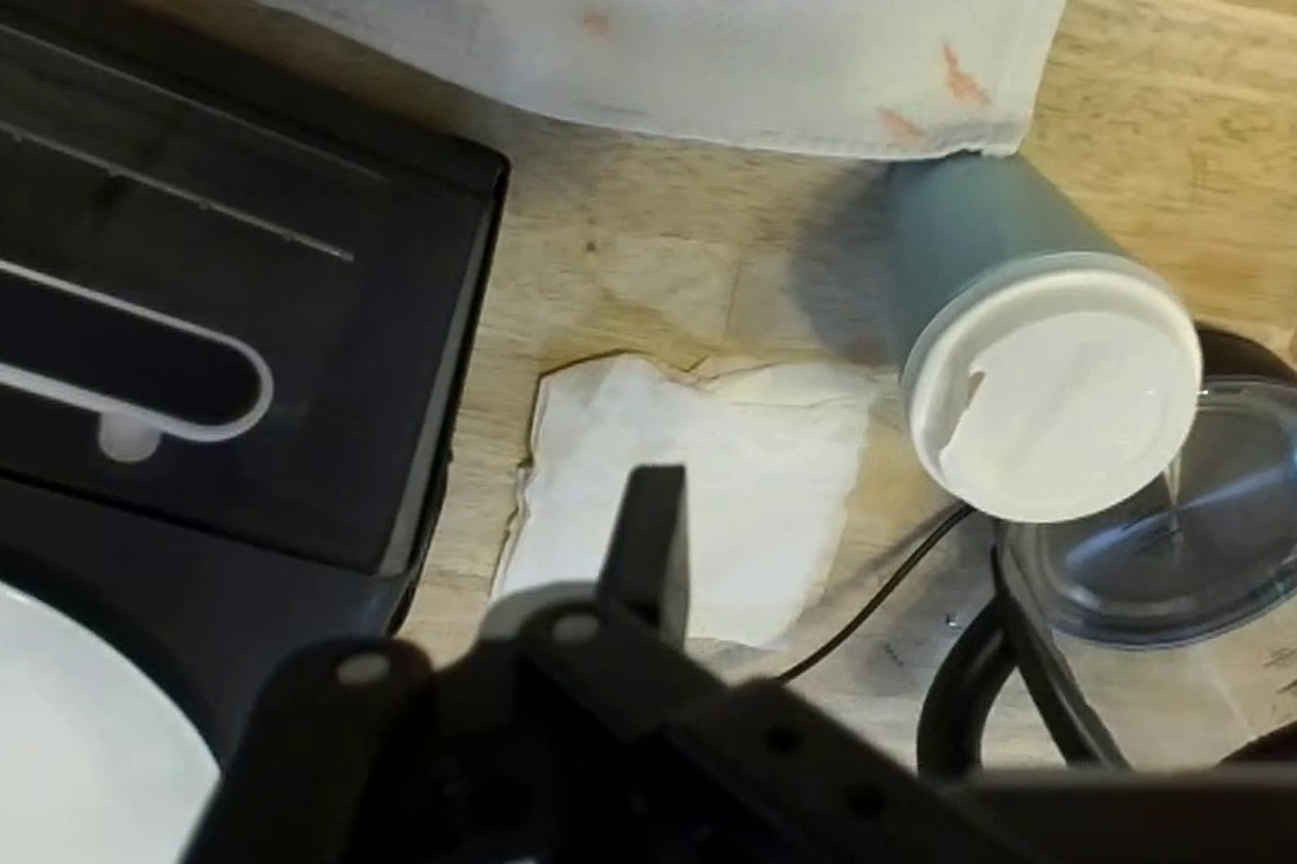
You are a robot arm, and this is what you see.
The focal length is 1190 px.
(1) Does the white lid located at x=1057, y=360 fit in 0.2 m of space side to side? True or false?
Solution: True.
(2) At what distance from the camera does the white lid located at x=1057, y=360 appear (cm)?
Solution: Approx. 33.5 cm.
